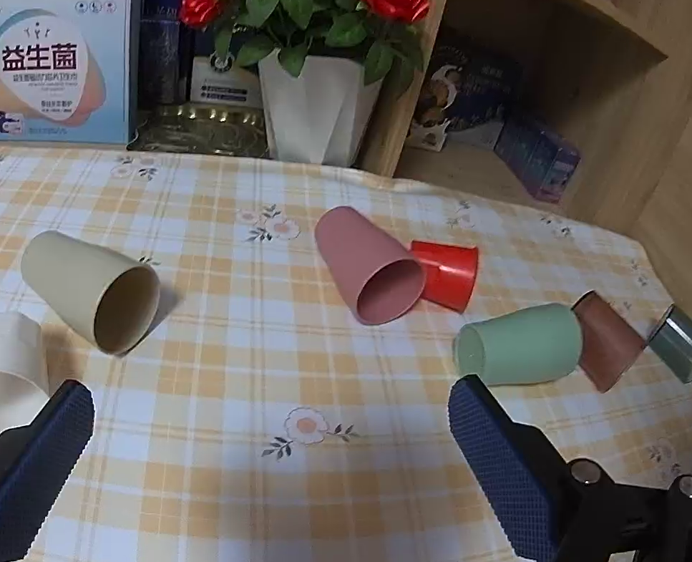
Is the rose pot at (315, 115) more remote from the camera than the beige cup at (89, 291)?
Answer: Yes
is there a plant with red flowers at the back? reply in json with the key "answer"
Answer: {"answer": "yes"}
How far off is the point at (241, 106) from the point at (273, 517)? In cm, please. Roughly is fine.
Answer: 68
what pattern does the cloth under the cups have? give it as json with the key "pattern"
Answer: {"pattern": "checked with flowers"}
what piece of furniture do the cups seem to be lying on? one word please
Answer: table
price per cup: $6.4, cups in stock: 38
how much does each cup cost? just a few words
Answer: $6.4 per cup
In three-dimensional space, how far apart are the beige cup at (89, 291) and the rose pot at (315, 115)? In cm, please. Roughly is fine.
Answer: 35
